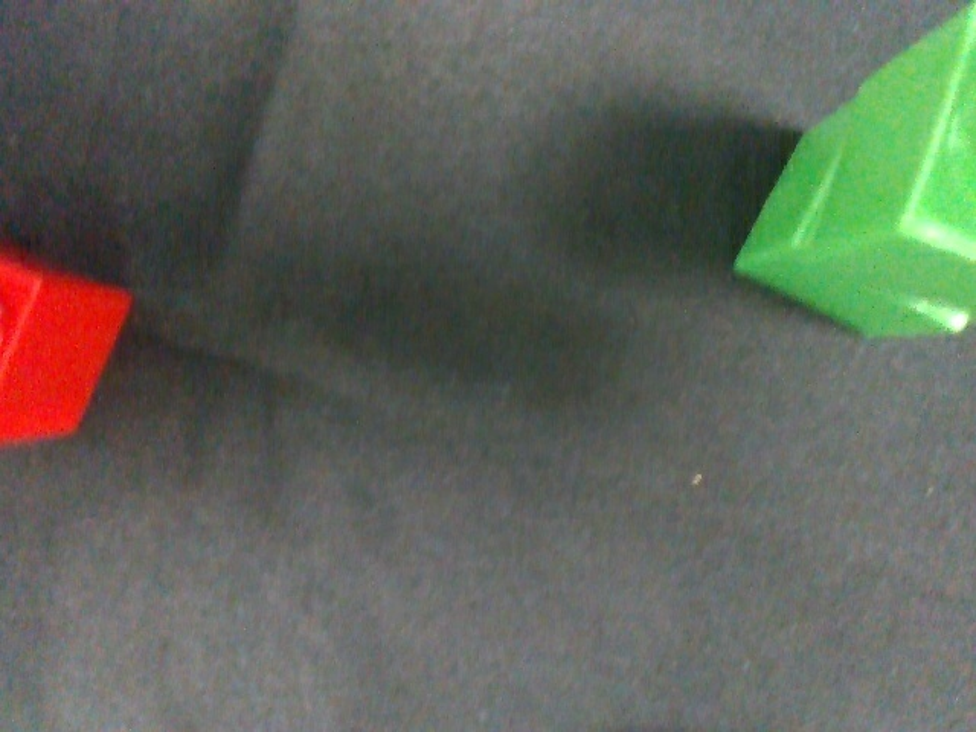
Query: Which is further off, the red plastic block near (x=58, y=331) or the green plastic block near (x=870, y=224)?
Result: the red plastic block
